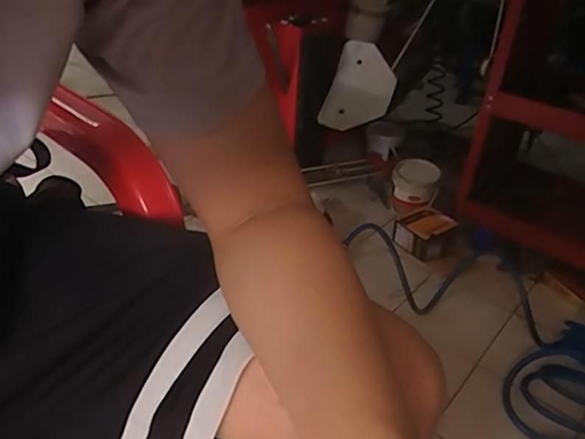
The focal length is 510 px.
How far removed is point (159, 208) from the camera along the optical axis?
476 millimetres

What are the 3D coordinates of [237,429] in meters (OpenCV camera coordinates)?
(-0.037, 0.143, 0.346)

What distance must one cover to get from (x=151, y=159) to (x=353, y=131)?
3.558 feet

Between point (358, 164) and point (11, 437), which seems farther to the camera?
point (358, 164)

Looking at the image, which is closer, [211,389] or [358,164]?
[211,389]

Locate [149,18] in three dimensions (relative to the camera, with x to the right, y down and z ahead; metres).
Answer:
(-0.070, -0.099, 0.249)

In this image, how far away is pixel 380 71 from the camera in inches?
46.72

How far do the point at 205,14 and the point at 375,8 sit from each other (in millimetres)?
1147

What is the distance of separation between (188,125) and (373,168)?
46.75 inches

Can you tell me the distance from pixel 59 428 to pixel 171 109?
24.9cm

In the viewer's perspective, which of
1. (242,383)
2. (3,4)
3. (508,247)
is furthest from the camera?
(508,247)

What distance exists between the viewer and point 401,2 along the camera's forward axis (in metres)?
1.456

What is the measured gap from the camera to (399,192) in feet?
4.376

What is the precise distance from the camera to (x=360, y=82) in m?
1.217

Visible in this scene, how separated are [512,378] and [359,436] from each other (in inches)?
33.88

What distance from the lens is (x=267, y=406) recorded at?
329 mm

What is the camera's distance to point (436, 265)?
1.195 meters

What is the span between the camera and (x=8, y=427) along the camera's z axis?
352mm

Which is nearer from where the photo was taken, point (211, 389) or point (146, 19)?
point (146, 19)

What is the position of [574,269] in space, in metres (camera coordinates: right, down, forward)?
(0.631, 0.111, 1.137)

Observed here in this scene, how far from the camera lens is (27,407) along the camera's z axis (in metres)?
0.358

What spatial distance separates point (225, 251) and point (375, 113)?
922mm

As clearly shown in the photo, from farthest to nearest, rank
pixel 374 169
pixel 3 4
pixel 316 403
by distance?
1. pixel 374 169
2. pixel 316 403
3. pixel 3 4
